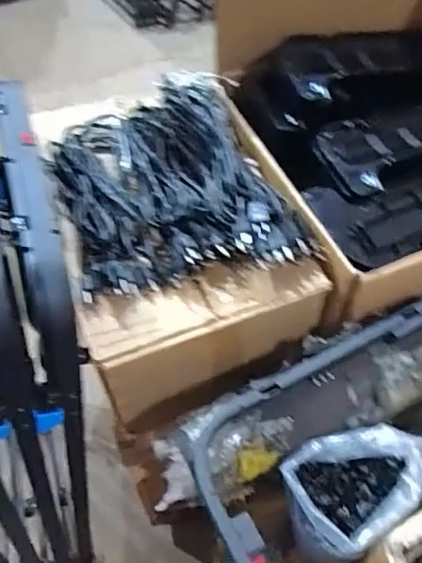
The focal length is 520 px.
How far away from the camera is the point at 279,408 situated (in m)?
0.684

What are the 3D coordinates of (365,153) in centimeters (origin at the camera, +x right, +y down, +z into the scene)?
(27.5, -22.8, 88.9)

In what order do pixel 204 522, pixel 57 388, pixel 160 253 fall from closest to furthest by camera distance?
pixel 57 388
pixel 160 253
pixel 204 522

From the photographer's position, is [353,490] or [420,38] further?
[420,38]

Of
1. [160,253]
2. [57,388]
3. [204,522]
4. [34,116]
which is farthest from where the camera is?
[204,522]

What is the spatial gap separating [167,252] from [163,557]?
0.922 meters

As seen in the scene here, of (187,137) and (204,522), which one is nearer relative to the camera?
(187,137)

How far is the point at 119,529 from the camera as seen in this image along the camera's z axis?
1388mm

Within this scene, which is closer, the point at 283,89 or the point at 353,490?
the point at 353,490

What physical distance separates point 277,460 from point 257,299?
21.4cm

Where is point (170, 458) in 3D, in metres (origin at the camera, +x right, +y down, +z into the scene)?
(-0.049, 0.223, 0.674)

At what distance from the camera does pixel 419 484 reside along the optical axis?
65.1 cm

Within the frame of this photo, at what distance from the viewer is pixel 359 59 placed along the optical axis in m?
0.905

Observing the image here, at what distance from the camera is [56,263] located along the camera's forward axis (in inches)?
24.06

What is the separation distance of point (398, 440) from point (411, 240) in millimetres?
295

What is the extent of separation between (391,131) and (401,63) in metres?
0.149

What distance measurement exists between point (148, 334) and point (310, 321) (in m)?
0.248

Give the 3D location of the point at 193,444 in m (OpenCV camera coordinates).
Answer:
(-0.020, 0.200, 0.657)

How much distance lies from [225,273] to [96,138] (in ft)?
1.144

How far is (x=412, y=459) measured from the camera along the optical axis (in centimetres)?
66.6

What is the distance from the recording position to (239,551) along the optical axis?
553 mm

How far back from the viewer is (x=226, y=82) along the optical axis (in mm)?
992

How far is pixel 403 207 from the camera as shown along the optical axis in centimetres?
79.4
